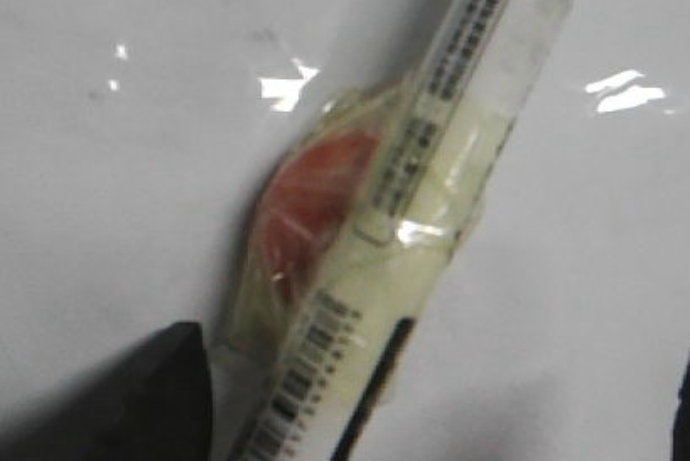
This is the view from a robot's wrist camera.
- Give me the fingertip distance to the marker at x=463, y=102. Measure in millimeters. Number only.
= 42
